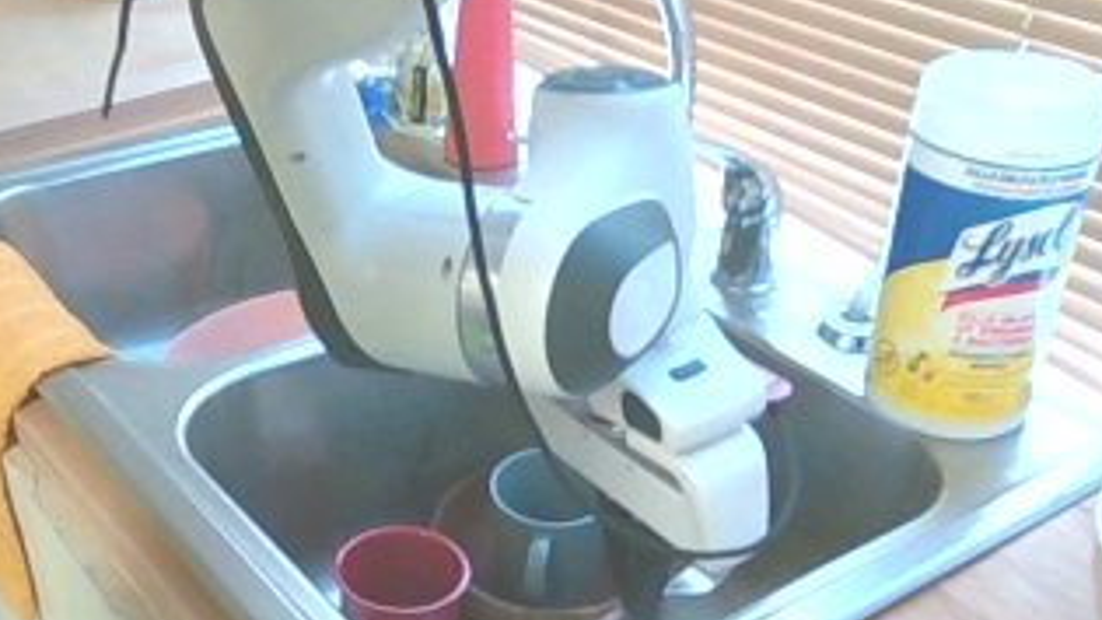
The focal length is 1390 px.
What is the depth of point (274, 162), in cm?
60.5
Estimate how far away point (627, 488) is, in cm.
79.3
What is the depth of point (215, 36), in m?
0.541
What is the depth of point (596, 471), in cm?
82.0
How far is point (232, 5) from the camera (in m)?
0.504
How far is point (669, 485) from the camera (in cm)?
74.9
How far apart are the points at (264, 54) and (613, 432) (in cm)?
33.4
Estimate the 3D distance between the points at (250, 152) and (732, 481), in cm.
29.6
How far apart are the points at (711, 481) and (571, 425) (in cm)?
13.2
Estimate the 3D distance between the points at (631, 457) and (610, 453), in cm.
2.3
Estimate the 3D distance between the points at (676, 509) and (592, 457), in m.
0.082
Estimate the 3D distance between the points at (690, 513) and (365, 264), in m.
0.222
